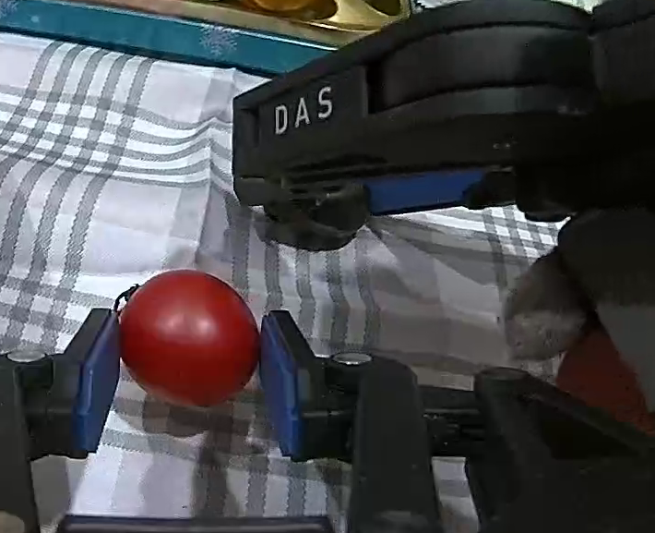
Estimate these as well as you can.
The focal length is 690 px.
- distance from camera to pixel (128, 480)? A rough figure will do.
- As far as I can tell, pixel (128, 480) is 7 inches from the camera.
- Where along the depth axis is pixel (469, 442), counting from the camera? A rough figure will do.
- The photo places pixel (469, 442) at a depth of 4 inches.
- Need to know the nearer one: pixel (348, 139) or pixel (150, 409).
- Comparing pixel (348, 139) and pixel (150, 409), the smaller distance from the camera belongs to pixel (348, 139).
